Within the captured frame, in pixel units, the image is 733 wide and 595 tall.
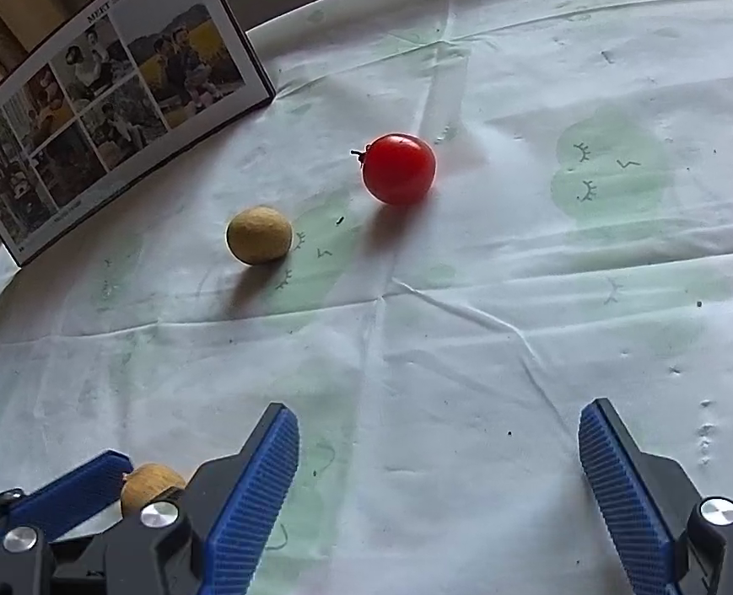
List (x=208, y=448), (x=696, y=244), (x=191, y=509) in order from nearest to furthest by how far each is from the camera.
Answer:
(x=191, y=509) → (x=696, y=244) → (x=208, y=448)

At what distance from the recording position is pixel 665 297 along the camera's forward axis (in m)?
0.129

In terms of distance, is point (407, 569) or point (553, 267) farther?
point (553, 267)

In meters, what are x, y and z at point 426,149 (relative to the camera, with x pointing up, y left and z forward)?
(0.057, -0.022, 0.194)

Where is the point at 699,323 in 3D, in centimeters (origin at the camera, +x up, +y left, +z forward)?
(-0.8, -8.9, 11.9)

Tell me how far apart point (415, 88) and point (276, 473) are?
8.60 inches

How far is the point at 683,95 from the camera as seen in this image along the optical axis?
17.2cm

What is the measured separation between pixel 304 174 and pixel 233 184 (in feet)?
0.178

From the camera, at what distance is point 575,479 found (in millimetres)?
113

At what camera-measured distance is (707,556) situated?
0.060m

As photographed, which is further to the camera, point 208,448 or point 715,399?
point 208,448

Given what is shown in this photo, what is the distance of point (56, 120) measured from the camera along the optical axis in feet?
1.130

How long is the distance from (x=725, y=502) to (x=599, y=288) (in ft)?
0.280

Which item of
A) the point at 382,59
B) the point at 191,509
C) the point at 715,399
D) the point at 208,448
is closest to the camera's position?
the point at 191,509

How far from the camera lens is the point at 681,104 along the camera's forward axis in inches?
6.69

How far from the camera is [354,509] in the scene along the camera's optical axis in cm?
13.7

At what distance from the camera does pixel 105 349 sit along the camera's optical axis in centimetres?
24.7

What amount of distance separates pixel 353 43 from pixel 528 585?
0.349 m

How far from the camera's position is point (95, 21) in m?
0.308

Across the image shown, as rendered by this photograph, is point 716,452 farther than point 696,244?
No

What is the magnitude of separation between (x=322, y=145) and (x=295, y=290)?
9.8 centimetres

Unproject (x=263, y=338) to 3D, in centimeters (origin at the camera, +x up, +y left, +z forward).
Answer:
(-1.6, 4.0, 19.6)

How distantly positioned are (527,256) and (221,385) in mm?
121
